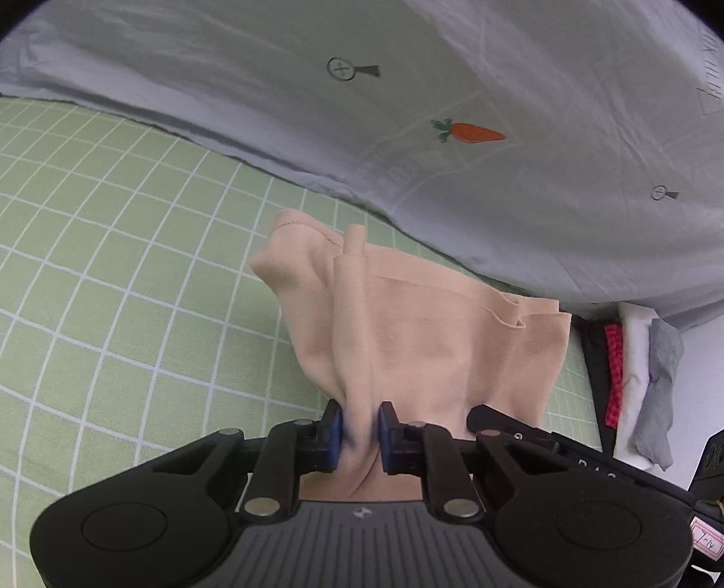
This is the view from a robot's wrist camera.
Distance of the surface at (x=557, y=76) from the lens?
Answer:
around 19.9cm
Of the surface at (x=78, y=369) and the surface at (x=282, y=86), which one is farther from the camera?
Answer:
the surface at (x=282, y=86)
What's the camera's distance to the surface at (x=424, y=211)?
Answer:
around 38.5cm
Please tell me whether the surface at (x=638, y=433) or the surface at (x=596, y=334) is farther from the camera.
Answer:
the surface at (x=596, y=334)
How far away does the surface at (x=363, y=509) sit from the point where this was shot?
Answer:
around 6.0cm
